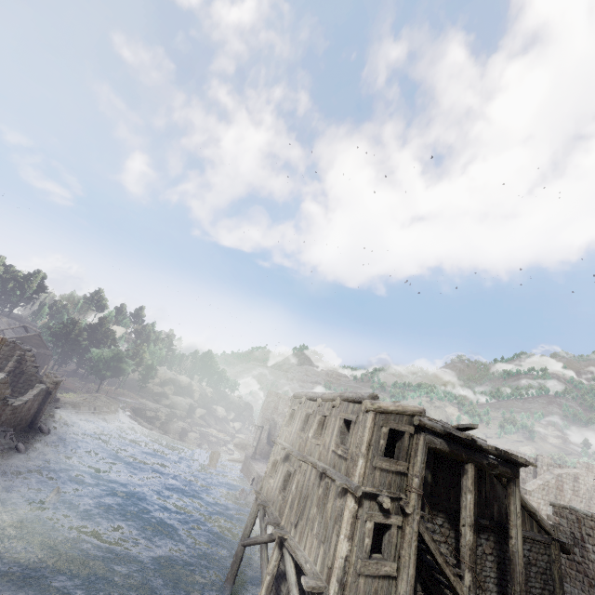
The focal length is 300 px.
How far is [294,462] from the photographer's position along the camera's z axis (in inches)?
568

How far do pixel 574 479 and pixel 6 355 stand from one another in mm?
62585

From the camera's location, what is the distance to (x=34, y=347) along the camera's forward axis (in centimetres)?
5319

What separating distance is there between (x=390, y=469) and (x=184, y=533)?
1831 cm

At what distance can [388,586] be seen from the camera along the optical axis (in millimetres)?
9008

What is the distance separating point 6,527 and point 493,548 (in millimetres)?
23021

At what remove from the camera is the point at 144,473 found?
3031 cm

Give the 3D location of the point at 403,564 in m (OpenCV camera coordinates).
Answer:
(3.26, 8.25, 9.18)

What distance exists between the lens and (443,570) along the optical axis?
953 centimetres

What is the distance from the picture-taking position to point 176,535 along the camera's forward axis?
1989 centimetres

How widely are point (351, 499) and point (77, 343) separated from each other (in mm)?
84069

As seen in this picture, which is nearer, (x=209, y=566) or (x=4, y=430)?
(x=209, y=566)

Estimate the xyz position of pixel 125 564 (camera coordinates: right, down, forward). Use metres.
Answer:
(-8.84, 13.69, 15.24)

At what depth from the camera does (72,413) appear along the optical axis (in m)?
42.0

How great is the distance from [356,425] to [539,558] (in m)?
11.4

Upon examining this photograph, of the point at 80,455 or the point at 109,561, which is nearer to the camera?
the point at 109,561

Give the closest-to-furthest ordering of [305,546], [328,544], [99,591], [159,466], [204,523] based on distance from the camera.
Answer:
[328,544]
[305,546]
[99,591]
[204,523]
[159,466]

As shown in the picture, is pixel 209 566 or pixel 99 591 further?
pixel 209 566

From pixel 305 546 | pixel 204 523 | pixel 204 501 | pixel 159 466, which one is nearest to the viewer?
pixel 305 546

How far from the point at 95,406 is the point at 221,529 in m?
39.2

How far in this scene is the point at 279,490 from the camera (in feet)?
46.9

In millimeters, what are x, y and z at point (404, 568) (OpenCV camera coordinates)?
(3288, 8298, 9109)

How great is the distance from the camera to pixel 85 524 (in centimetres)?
1770
